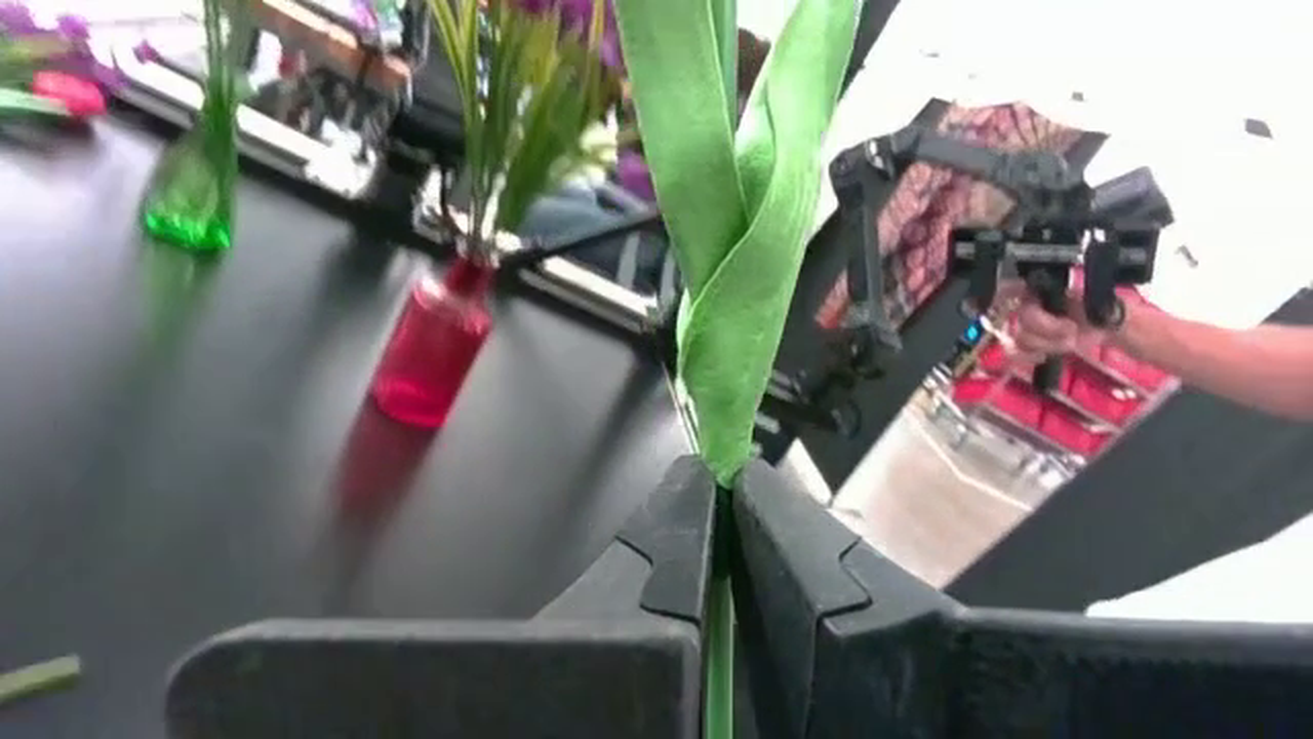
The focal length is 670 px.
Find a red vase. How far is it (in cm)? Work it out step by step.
Location: (444, 325)
Edges: (396, 419), (474, 263)
Span in pixels = √((474 − 396)² + (419 − 263)²) = 174 px
True span ≈ 12.3 cm
Depth = focal length × true span / span in pixels = 670 × 12.3 / 174 = 47.4 cm
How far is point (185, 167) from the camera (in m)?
0.485
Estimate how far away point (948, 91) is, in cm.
345.1
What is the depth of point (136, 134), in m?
0.612
